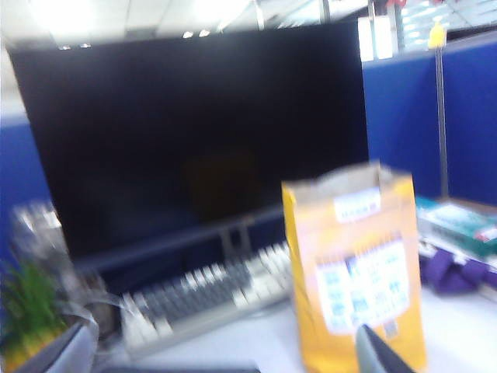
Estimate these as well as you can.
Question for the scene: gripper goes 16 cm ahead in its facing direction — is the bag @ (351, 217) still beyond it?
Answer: yep
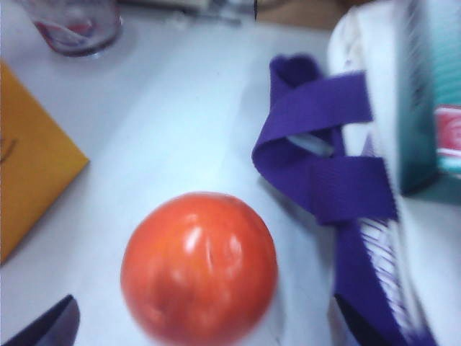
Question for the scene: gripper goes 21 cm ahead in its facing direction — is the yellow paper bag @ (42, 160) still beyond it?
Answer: nope
